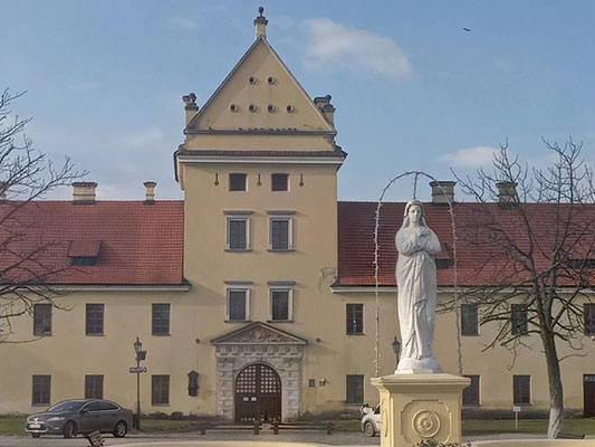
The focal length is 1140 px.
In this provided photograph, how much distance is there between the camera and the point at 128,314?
4391 cm

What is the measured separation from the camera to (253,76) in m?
44.0

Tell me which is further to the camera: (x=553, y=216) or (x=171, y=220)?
(x=171, y=220)

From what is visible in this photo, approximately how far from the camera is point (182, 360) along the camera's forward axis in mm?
43596

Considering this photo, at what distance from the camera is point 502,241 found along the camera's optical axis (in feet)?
118

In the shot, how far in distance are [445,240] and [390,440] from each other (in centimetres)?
2952

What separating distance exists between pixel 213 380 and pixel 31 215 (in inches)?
415

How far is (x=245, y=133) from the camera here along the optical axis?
43.7m

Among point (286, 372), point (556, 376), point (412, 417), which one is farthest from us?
point (286, 372)

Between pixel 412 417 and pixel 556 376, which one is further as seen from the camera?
pixel 556 376

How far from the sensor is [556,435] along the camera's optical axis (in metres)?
30.5

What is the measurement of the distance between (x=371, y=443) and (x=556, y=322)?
6397 mm

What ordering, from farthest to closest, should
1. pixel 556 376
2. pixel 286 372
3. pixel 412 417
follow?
pixel 286 372 > pixel 556 376 > pixel 412 417

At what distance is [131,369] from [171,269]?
4.60 metres

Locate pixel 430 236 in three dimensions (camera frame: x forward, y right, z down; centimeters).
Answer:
(1703, 199, 19)

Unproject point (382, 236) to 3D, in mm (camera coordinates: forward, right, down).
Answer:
(45280, 3372, 510)

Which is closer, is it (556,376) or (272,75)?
(556,376)

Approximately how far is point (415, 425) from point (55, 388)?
97.1ft

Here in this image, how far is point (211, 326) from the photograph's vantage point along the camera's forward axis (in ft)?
144

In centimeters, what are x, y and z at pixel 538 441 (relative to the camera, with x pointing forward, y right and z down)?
(1795, 380, 344)

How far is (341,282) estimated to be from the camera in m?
44.1

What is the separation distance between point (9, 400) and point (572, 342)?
2184cm

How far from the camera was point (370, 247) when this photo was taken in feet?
148
